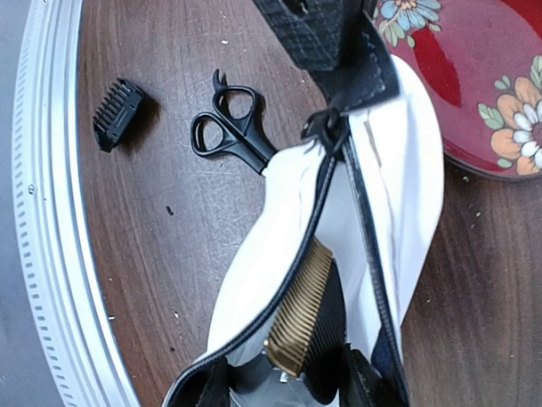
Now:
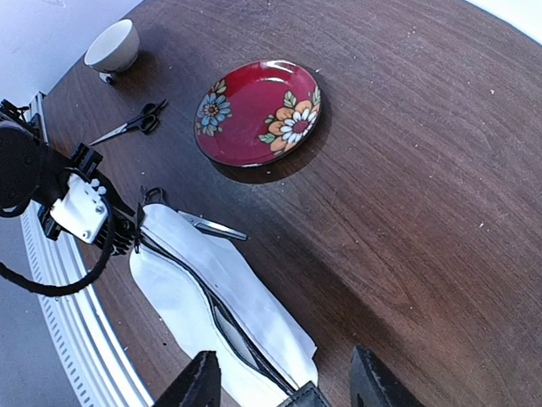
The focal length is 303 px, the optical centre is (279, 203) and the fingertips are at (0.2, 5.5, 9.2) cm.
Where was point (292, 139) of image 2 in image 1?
[529, 152]
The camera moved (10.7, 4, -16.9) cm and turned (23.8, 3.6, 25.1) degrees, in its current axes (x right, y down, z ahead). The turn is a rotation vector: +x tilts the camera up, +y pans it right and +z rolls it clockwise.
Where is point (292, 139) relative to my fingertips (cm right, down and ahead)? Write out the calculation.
In image 1: (529, 152)
Lens distortion: too large to triangulate
Depth by eye: about 32.0 cm
Right of the camera = (x - centre x) * depth / focal length = (292 - 279) * 32.0 / 303 = 1.4 cm
Down from the camera = (y - centre y) * depth / focal length = (139 - 203) * 32.0 / 303 = -6.8 cm
Offset = (right, down, depth) - fingertips = (1.4, -6.8, 32.0) - (0.2, 5.5, 9.2) = (1.2, -12.3, 22.8) cm
If I closed now, would that point be between the fingertips? no
